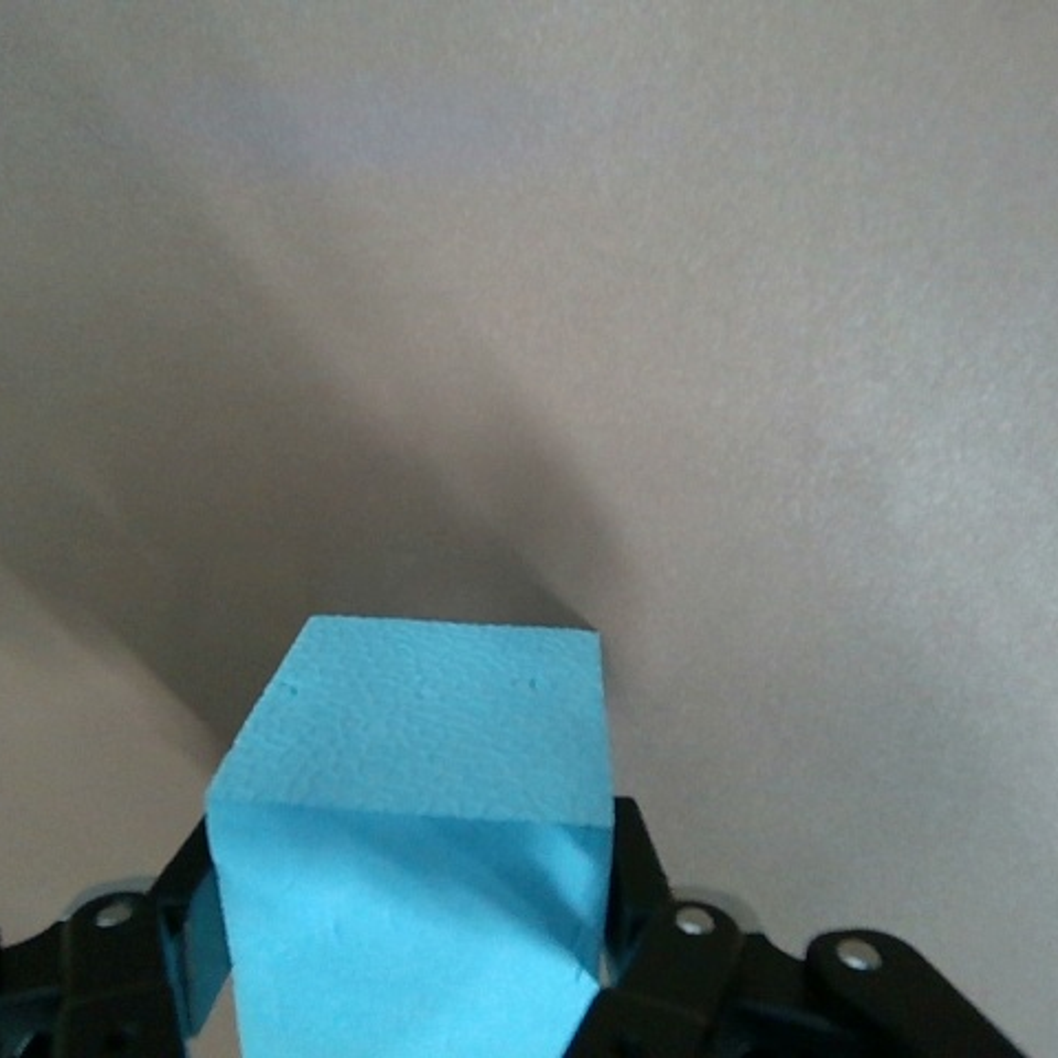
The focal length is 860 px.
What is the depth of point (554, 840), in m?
0.12
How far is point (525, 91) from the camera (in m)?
0.14
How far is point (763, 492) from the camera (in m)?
0.16
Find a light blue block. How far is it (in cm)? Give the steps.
Pixel: (408, 816)
Endpoints: (210, 837), (609, 837)
Size in the image = 609 - 210 = 399 px
Real size ≈ 5.7 cm
Distance = focal length × real size / size in the image = 860 × 5.7 / 399 = 12.3 cm
